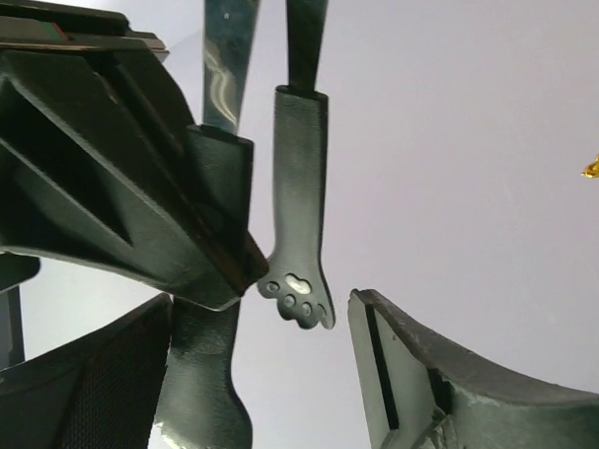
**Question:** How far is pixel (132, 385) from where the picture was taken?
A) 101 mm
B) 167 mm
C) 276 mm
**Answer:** A) 101 mm

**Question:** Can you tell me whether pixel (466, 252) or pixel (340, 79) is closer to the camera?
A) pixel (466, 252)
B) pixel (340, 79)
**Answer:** A) pixel (466, 252)

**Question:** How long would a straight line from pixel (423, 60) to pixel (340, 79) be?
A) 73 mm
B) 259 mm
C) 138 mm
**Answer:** C) 138 mm

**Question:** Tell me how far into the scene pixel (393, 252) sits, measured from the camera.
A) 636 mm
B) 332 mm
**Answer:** A) 636 mm

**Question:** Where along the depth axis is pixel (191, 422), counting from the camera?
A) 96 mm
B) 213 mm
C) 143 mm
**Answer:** C) 143 mm

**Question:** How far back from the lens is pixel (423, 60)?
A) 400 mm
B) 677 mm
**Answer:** B) 677 mm

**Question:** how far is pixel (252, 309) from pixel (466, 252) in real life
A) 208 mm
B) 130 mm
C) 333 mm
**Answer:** C) 333 mm

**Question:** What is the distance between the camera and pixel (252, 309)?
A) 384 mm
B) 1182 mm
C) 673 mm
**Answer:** C) 673 mm

